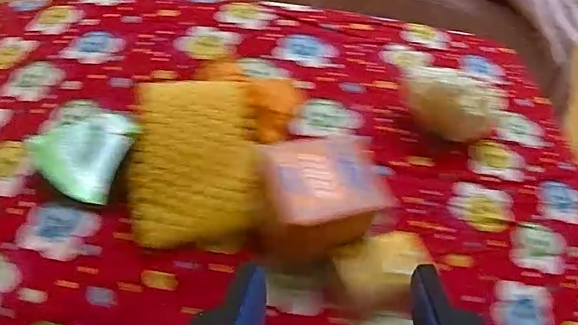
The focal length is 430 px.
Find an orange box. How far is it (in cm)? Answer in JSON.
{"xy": [327, 191], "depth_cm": 18.6}
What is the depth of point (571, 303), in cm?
23.4
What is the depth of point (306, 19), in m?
0.345
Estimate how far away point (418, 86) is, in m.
0.272
